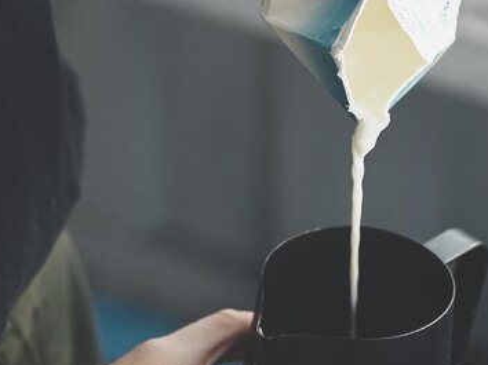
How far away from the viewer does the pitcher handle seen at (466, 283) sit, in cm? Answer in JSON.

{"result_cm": 81.8}

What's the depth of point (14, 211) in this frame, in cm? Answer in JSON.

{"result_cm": 80.9}

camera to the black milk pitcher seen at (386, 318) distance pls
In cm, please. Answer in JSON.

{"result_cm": 82.9}

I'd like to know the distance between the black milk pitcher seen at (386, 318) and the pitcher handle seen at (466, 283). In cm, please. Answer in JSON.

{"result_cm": 3.9}

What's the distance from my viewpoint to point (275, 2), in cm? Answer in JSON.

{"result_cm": 77.0}

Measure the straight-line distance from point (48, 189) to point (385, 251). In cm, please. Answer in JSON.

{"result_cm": 15.5}

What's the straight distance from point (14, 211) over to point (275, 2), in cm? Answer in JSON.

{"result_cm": 14.7}

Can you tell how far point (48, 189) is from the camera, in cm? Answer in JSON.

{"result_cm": 84.3}

